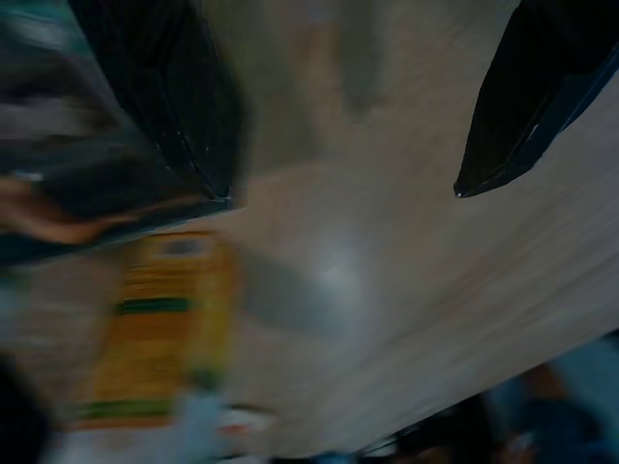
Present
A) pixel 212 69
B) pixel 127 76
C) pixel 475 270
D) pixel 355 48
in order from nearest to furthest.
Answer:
pixel 127 76 → pixel 212 69 → pixel 355 48 → pixel 475 270

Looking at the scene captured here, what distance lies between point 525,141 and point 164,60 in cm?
7.0

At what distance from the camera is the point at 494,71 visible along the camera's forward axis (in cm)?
8.4

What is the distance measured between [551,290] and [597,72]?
374 mm

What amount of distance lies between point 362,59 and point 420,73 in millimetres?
31

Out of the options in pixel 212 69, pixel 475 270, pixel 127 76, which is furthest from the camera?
pixel 475 270

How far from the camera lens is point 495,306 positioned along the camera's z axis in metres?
0.39

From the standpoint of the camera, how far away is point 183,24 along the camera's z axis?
7.3 centimetres

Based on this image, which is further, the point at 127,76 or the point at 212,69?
the point at 212,69

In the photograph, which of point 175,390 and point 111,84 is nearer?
point 111,84

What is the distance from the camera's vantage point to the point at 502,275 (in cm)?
34.7

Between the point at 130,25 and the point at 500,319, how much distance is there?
0.45 meters

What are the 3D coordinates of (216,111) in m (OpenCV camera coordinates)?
(-0.022, -0.030, 0.092)

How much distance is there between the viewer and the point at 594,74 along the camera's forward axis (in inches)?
2.48

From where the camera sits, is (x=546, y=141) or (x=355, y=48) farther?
(x=355, y=48)

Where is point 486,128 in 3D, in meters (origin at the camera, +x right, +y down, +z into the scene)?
(0.042, -0.026, 0.091)

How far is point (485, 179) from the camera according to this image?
95mm

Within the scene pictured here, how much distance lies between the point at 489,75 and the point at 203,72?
64mm

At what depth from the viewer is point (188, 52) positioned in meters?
0.07

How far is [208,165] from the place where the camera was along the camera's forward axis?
9.0cm

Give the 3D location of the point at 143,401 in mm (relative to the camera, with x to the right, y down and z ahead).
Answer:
(-85, 85, 197)

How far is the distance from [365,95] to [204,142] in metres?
0.14

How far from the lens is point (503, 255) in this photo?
1.060ft
